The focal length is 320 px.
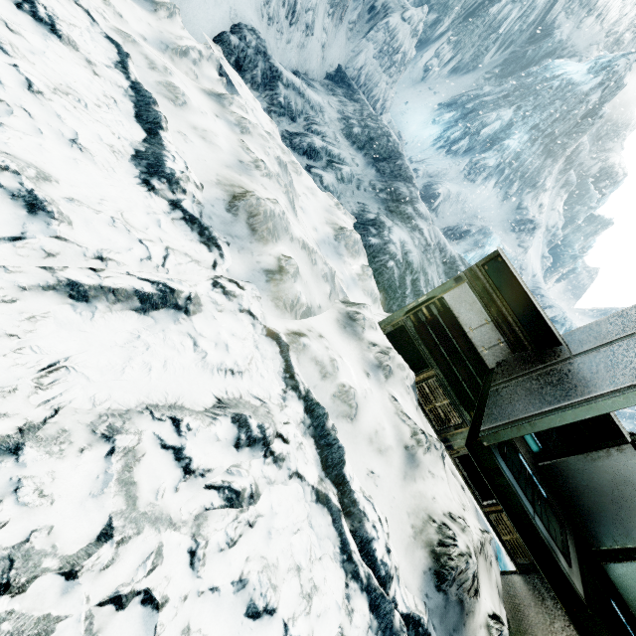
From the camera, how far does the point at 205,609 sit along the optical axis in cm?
240

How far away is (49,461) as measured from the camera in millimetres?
2059

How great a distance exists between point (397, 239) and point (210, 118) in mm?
7698

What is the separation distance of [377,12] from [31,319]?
25.5m

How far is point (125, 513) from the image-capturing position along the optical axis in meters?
2.24

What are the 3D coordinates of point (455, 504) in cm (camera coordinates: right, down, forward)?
(276, 374, 638)

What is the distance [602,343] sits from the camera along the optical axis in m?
5.02

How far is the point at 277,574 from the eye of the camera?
302 centimetres

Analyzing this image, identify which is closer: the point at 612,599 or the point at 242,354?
the point at 242,354

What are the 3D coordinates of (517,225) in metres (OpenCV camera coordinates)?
(17.61, -8.21, 28.11)

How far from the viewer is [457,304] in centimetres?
754

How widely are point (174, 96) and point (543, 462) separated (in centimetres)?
1001

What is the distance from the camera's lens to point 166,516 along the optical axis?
2.51m

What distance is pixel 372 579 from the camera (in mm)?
3961

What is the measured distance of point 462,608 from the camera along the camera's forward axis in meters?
5.04

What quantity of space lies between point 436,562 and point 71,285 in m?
6.32

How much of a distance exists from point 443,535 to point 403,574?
1.12 m

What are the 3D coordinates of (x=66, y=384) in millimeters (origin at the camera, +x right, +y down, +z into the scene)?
(-2022, 530, 2553)

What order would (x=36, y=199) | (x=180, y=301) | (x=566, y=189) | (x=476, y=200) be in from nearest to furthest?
1. (x=36, y=199)
2. (x=180, y=301)
3. (x=476, y=200)
4. (x=566, y=189)

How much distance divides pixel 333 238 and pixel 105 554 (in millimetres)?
9516

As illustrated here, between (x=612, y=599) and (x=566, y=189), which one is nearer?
(x=612, y=599)

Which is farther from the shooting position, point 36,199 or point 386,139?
point 386,139

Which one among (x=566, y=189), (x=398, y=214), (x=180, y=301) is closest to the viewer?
(x=180, y=301)
